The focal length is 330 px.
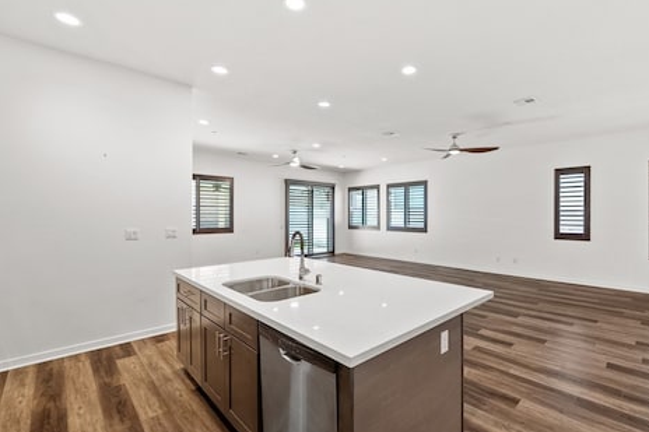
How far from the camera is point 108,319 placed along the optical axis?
11.6 ft

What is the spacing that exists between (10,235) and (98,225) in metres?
0.60

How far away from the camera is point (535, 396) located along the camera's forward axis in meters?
2.32

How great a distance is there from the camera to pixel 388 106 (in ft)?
14.4

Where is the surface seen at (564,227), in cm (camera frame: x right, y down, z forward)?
(466, 21, 598)

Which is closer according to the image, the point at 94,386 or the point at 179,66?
the point at 94,386

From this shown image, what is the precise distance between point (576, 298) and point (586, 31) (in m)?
4.14

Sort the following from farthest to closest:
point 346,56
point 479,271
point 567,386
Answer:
point 479,271
point 346,56
point 567,386

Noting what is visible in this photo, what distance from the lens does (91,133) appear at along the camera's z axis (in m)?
3.44

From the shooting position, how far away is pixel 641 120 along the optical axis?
15.0 ft

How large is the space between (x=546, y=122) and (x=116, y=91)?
5.57 m

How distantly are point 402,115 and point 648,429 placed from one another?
4.06 metres

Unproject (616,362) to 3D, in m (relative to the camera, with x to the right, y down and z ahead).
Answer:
(2.63, 1.31, 2.74)

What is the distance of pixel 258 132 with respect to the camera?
19.6ft

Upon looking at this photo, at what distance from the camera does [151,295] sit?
3.78 metres

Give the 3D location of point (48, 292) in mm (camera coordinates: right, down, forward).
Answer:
(-2422, 684, 3261)

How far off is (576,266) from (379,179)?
538cm

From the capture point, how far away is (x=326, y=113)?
481cm

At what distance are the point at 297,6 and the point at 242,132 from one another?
12.7 feet

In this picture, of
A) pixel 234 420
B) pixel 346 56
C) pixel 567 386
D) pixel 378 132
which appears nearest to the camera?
pixel 234 420

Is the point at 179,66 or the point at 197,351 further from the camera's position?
the point at 179,66

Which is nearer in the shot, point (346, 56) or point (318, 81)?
point (346, 56)

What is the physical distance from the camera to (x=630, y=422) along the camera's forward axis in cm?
196
